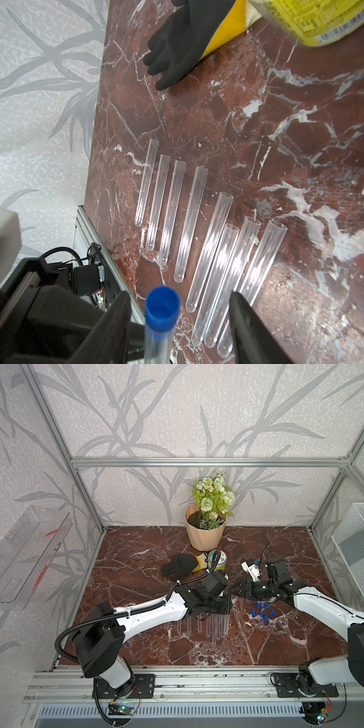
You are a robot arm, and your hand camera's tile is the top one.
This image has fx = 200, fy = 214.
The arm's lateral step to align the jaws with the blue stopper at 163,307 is 0.7 cm left.
